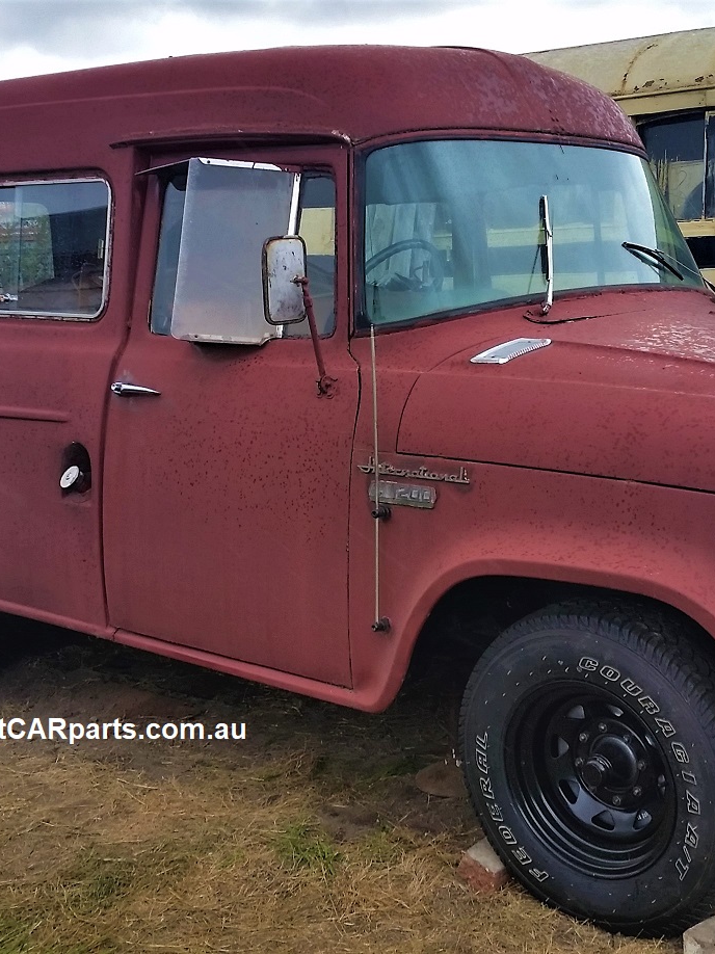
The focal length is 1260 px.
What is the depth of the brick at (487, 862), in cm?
328.5
